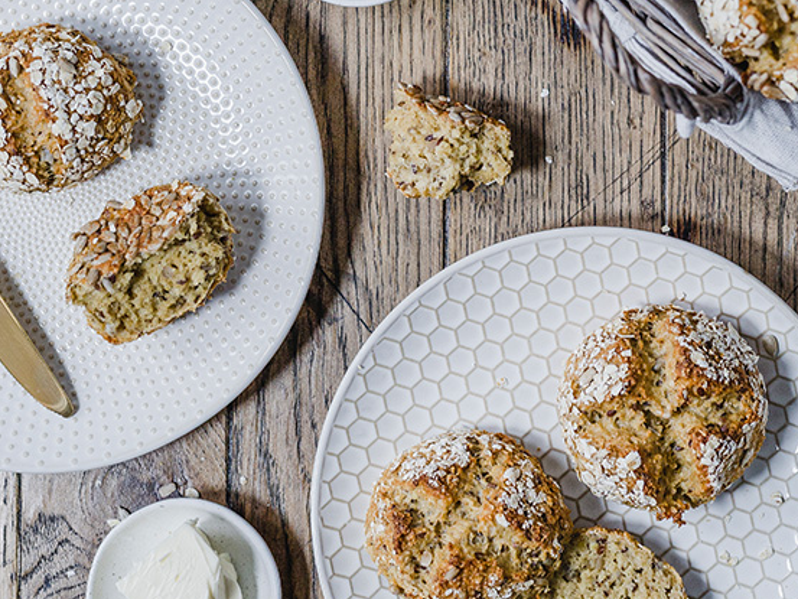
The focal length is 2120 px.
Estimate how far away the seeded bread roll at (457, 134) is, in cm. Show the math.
Edges: (389, 152), (512, 152)
Actual size ≈ 5.1 cm
Size in pixels = 512 − 389 = 123 px
Distance = focal length × actual size ÷ size in pixels = 2120 × 5.1 ÷ 123 = 87.9 cm
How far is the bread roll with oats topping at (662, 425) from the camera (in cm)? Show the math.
Edges: (675, 302), (675, 523)
Actual size ≈ 8.8 cm
Size in pixels = 523 − 302 = 221 px
Distance = focal length × actual size ÷ size in pixels = 2120 × 8.8 ÷ 221 = 84.4 cm
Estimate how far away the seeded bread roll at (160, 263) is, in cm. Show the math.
Edges: (68, 300), (227, 215)
Actual size ≈ 7.4 cm
Size in pixels = √((227 − 68)² + (300 − 215)²) = 180 px
Distance = focal length × actual size ÷ size in pixels = 2120 × 7.4 ÷ 180 = 87.2 cm
